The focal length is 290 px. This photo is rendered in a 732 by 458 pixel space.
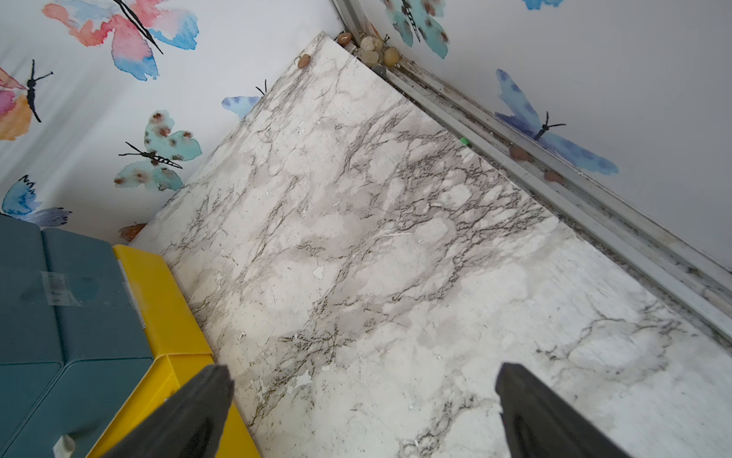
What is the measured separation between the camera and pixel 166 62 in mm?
391

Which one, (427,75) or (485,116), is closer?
(485,116)

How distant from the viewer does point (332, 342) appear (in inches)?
12.36

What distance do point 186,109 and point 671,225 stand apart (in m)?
0.60

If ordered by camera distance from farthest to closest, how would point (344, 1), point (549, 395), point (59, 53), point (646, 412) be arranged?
1. point (344, 1)
2. point (59, 53)
3. point (646, 412)
4. point (549, 395)

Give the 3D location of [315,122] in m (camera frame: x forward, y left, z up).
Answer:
(0.418, 0.074, 0.146)

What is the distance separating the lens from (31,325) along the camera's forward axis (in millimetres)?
236

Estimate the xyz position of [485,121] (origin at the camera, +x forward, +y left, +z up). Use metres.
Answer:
(0.369, -0.150, 0.127)

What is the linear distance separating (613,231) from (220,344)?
0.45 m

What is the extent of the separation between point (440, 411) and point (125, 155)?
546mm

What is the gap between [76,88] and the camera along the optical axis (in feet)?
1.17

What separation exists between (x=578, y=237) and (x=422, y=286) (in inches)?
5.45

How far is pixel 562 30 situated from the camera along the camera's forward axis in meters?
0.20

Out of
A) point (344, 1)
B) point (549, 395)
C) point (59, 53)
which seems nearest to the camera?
point (549, 395)

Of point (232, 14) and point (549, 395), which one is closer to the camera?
point (549, 395)

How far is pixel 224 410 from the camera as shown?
0.10 m

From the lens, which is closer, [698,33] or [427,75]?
[698,33]

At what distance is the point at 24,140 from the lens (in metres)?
0.36

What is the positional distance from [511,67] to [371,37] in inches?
10.93

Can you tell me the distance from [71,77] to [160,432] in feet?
1.59

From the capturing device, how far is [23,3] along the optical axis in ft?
0.95

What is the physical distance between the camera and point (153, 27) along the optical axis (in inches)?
14.09

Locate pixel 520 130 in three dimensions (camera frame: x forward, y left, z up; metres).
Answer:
(0.346, -0.180, 0.109)
